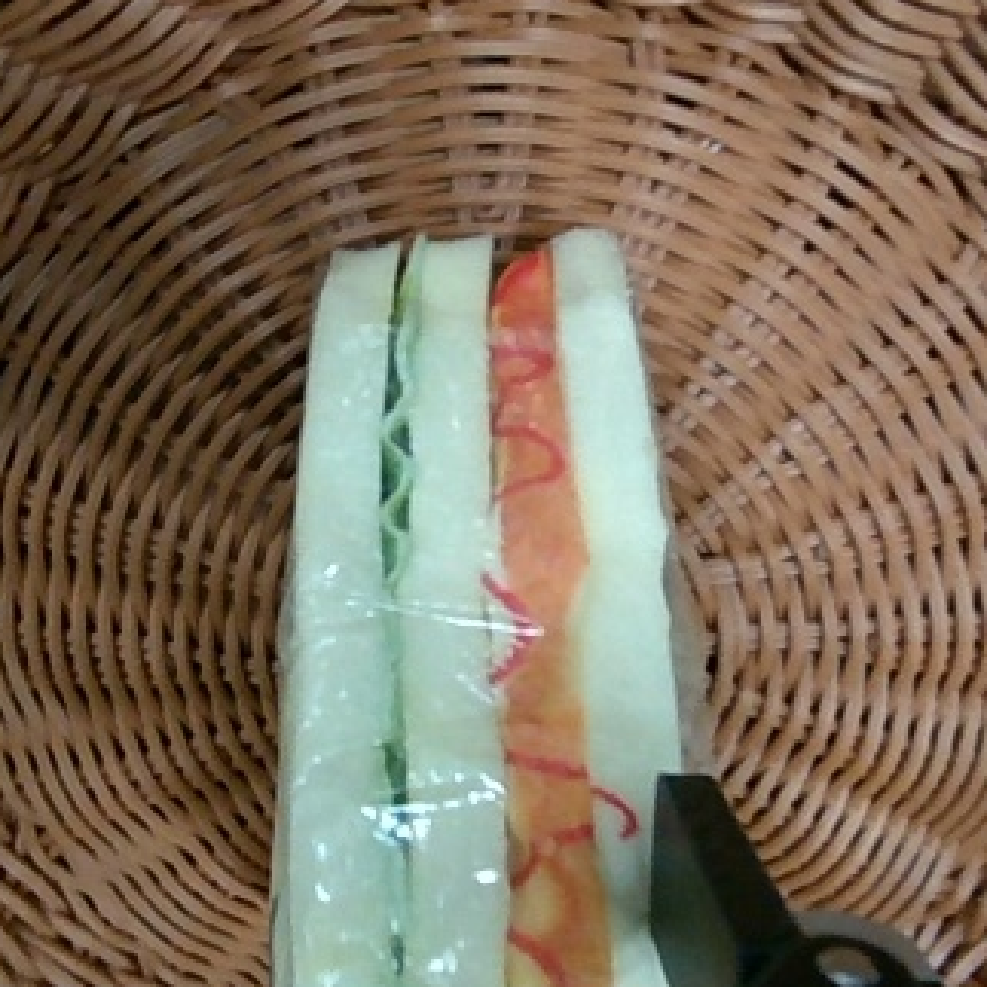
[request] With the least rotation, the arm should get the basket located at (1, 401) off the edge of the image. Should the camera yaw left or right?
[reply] right
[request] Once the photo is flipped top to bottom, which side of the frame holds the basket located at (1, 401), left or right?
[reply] left
